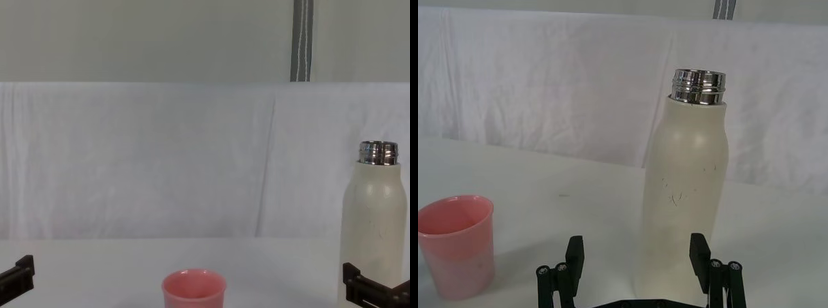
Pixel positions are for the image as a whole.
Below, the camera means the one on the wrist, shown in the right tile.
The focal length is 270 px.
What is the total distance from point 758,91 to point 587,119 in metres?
0.38

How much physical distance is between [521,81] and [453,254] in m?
0.51

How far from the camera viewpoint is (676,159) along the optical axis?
0.672 ft

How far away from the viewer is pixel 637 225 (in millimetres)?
392

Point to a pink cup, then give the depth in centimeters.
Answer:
[456, 244], 23.3 centimeters

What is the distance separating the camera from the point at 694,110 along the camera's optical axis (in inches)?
7.78

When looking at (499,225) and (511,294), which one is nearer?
(511,294)

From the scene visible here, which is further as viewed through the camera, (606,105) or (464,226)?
(606,105)

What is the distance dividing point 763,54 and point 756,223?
1.078 feet

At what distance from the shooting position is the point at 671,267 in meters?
0.23

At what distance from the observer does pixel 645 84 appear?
0.59 m

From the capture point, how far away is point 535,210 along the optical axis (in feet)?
1.35

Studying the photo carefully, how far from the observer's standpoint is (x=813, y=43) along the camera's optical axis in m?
0.50

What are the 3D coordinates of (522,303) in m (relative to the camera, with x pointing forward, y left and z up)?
(0.262, 0.099, -0.148)

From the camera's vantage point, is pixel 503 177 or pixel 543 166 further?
pixel 543 166

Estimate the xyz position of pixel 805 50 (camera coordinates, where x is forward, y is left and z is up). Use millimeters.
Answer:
(504, -348, 197)

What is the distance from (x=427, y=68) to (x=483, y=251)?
0.66 metres

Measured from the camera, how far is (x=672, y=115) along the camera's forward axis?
0.21 m

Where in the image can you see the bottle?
[682, 200]
